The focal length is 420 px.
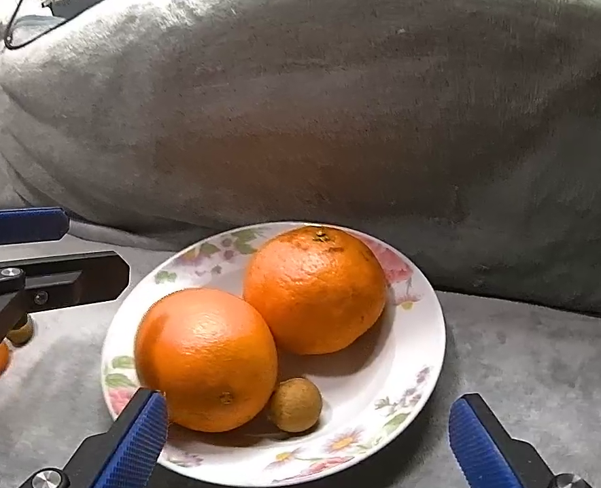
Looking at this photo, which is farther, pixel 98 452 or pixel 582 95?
pixel 582 95

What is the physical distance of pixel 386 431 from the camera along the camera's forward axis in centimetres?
15.1

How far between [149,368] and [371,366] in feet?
0.354

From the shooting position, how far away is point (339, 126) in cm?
22.0

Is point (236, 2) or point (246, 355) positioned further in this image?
point (236, 2)

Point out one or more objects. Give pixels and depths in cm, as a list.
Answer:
- plate (421, 346): 19.0 cm

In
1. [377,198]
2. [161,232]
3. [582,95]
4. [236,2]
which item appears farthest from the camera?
[161,232]

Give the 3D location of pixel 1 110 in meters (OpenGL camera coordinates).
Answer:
(-0.286, 0.136, -0.313)

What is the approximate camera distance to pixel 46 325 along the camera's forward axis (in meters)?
0.265

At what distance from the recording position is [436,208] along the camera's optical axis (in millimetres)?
231

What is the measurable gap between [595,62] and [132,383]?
0.280m

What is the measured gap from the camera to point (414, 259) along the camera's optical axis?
9.93 inches

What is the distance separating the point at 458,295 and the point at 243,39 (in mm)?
198

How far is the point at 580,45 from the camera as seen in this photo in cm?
14.9

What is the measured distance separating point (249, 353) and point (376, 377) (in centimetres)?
6.8

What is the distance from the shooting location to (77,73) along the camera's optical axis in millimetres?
249

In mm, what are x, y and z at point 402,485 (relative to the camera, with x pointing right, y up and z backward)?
(45, -104, -156)

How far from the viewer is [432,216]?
0.235 m
